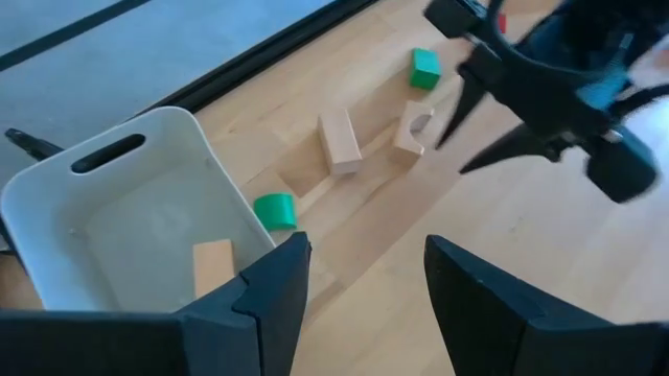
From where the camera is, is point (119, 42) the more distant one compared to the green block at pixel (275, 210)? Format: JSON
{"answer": true}
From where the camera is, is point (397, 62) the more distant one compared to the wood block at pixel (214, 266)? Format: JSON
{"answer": true}
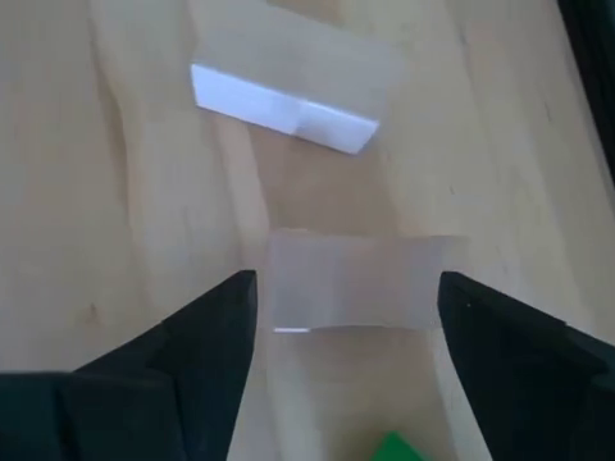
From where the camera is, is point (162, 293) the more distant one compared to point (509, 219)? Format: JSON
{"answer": false}
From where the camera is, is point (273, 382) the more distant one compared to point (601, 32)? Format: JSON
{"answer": false}
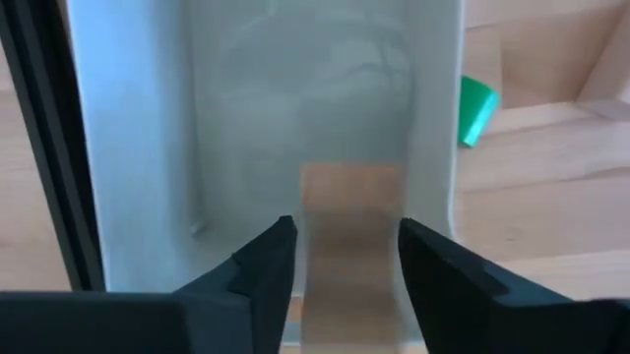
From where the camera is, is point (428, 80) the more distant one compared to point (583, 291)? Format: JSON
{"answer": false}
